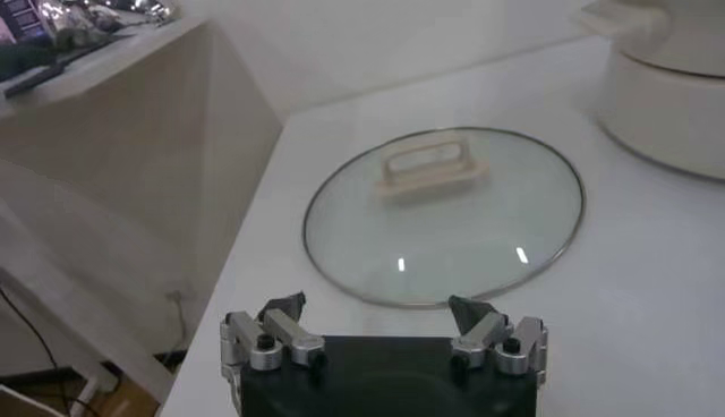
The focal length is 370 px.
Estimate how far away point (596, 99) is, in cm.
45.7
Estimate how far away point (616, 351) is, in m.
0.23
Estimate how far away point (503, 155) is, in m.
0.41
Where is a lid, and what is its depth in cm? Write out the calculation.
Position in the image: (444, 216)
Endpoints: (304, 243), (583, 188)
Span in the image = sqrt((583 - 304)^2 + (243 - 188)^2) = 284 px
Actual span ≈ 27.3 cm
Distance = focal length * actual span / span in the image = 370 * 27.3 / 284 = 35.6 cm
